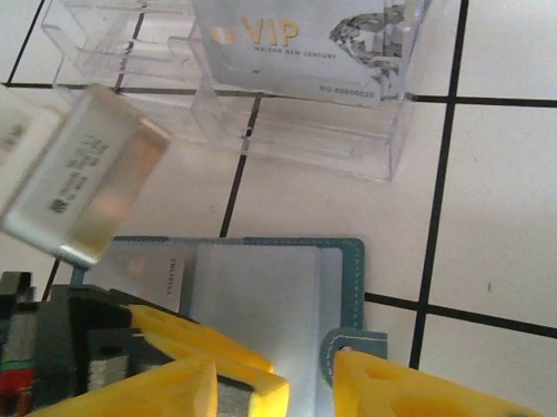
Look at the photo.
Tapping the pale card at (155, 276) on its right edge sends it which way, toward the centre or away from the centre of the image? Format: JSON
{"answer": "away from the centre"}

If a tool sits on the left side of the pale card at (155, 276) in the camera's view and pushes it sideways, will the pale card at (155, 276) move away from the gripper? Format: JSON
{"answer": "no"}

